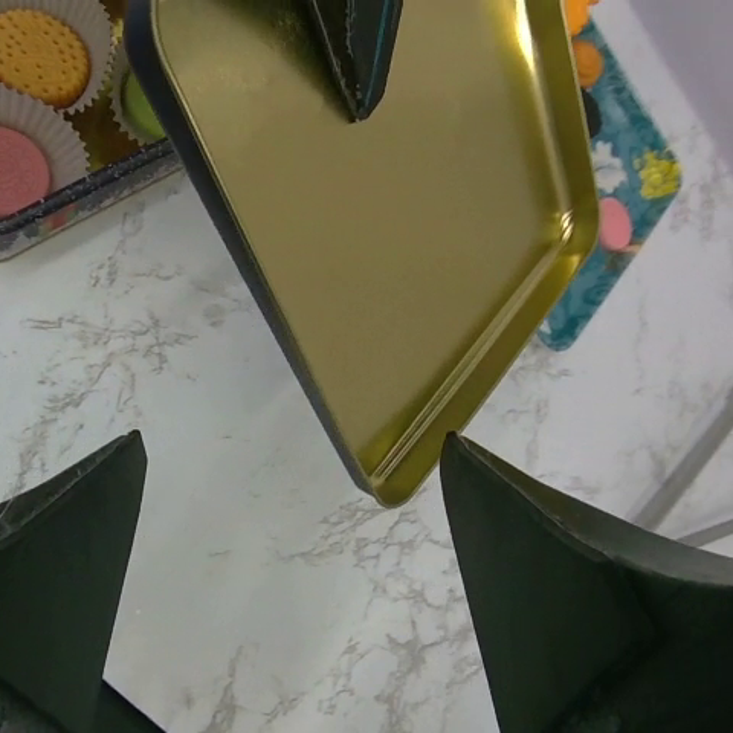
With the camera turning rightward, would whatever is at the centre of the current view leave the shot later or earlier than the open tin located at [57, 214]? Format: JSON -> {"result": "later"}
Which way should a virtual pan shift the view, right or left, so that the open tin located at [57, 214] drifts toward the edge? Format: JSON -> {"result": "right"}
